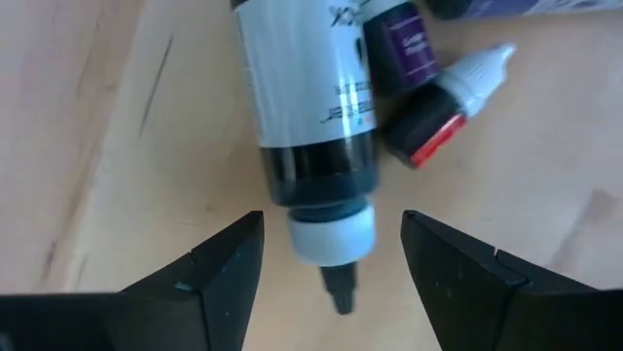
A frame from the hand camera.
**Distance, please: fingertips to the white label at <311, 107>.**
~4.6 cm.

